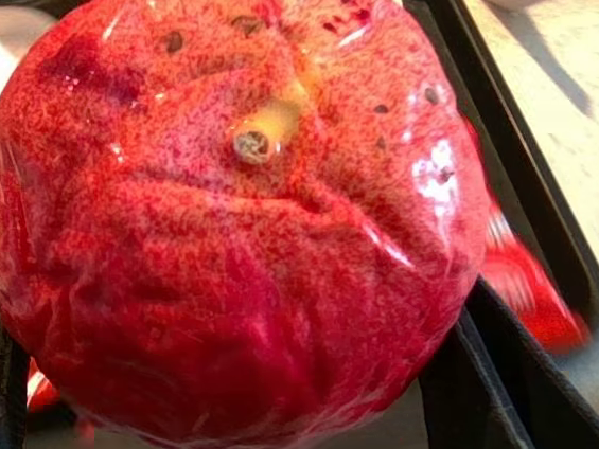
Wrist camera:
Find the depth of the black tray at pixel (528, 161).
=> 316 mm.
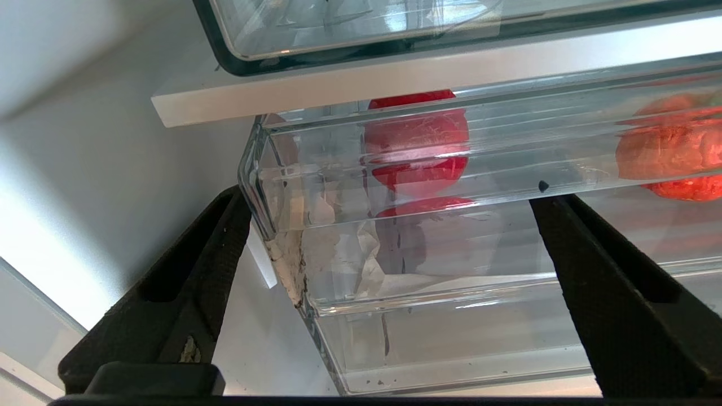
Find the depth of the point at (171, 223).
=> 108 mm.
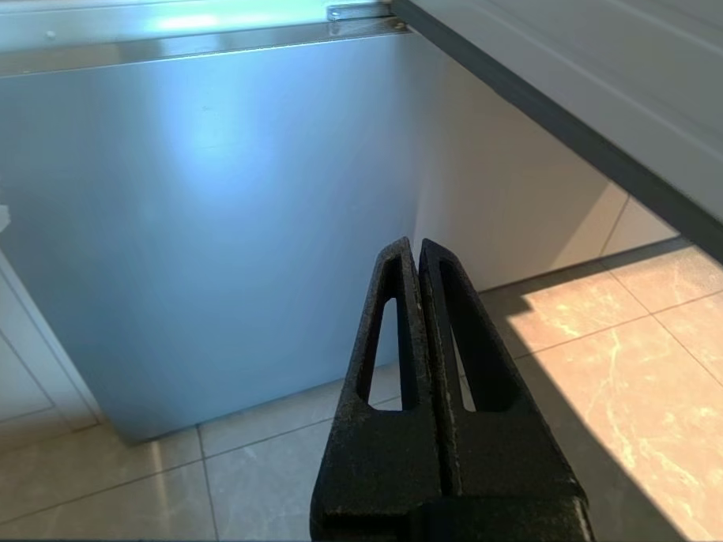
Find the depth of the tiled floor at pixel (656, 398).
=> 1184 mm.
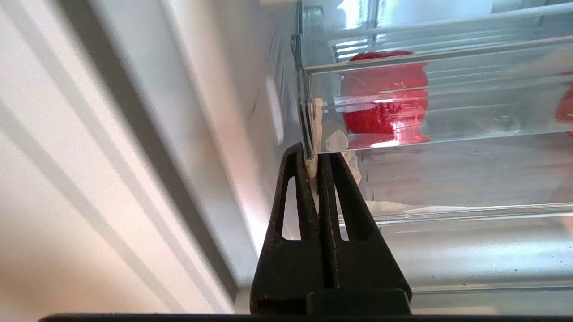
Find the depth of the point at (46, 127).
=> 168 mm.
